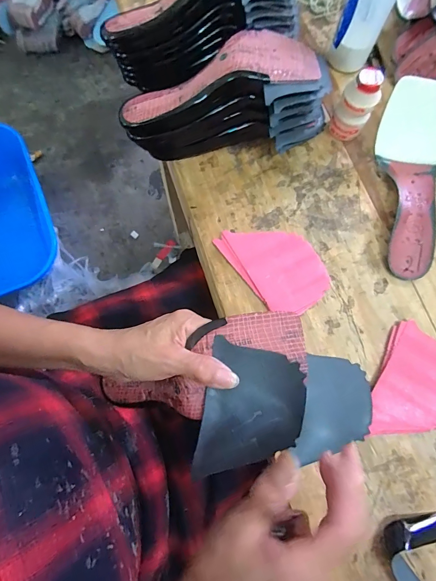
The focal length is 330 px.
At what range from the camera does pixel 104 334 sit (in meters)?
0.295

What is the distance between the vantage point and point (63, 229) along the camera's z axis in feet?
3.753

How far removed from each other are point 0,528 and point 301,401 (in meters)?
0.216

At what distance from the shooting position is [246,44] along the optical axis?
0.355 meters

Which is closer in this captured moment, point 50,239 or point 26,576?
point 26,576

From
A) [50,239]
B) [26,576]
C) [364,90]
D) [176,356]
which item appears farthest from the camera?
[50,239]

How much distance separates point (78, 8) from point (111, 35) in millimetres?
1195

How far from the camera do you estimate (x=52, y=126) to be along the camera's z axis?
4.095 feet

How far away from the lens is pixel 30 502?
18.0 cm

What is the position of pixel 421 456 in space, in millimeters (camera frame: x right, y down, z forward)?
(229, 187, 366)

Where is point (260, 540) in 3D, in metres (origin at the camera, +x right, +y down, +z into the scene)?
(0.027, 0.161, 0.209)

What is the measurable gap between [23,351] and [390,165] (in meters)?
0.494

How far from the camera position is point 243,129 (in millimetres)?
417

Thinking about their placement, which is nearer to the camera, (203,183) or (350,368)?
(350,368)

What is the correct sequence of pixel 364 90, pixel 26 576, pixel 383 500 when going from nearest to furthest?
pixel 26 576 < pixel 383 500 < pixel 364 90

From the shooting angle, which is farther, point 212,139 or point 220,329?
point 212,139

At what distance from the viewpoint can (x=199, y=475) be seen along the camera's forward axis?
288 millimetres

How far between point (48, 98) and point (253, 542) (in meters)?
1.535

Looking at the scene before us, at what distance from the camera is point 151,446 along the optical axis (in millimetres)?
399

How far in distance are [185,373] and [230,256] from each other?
18.1 cm

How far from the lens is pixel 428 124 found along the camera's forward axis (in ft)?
1.380

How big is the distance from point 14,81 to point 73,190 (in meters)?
0.560

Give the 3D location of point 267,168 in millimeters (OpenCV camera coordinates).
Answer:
(68, -169, 450)
